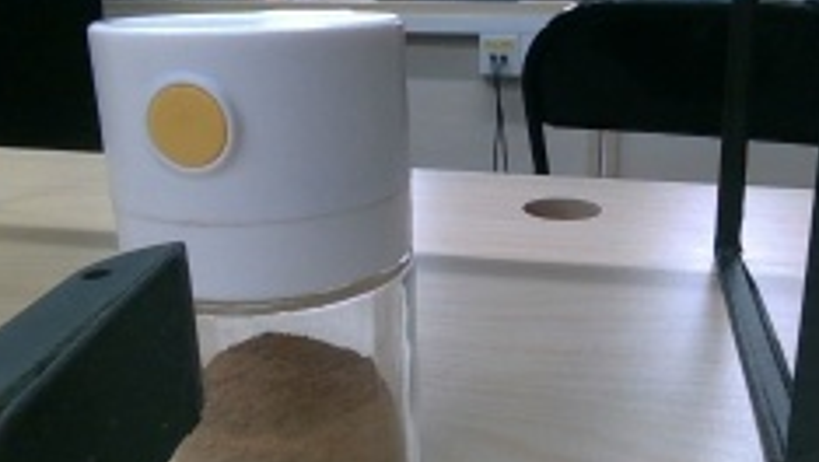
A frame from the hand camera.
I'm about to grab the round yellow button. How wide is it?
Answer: 1.4 cm
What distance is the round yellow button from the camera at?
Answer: 12.6 cm
